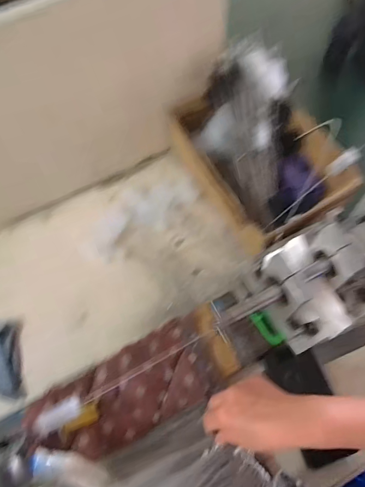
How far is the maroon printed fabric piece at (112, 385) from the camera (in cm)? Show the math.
Endpoints: (29, 446), (206, 344)
Physical span ≈ 26.4 cm
Apparent span = √((206 − 29)² + (446 − 344)²) = 204 px
Focal length ≈ 330 px
Distance from the camera = focal length × physical span ÷ apparent span = 330 × 26.4 ÷ 204 = 42.7 cm
